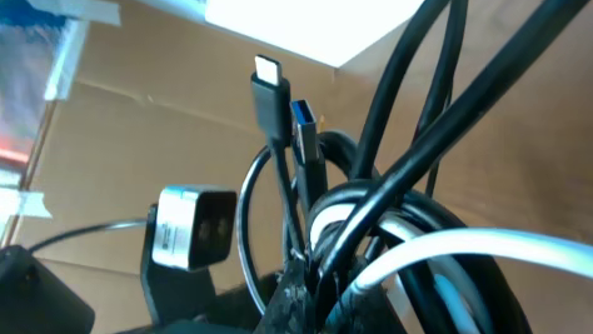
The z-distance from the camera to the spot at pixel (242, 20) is 94 cm.
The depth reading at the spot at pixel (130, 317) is 93 cm.
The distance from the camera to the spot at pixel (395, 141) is 63 cm.
